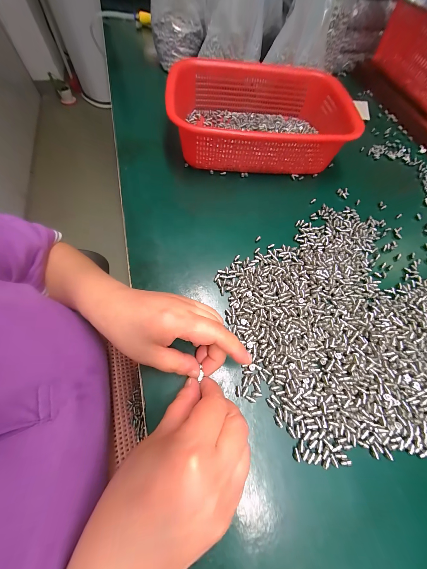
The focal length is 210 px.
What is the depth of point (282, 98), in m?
0.307
